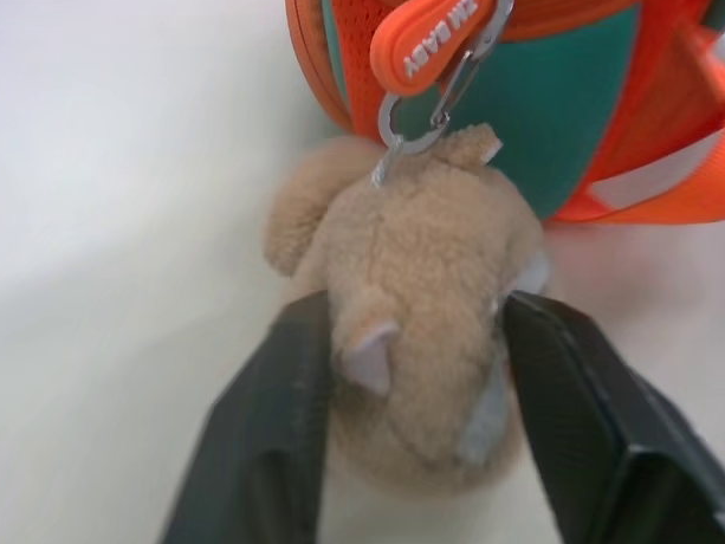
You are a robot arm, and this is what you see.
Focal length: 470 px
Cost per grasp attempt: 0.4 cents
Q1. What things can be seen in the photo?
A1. plush toy, metal clip, rubbery tag, bag-like item, gripper fingers

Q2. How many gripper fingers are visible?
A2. two gripper fingers

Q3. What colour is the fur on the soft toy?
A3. The soft toy's fur is light brown.

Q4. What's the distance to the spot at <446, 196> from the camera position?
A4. 0.093 m

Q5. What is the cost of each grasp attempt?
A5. Each grasp attempt costs 0.4 cents.

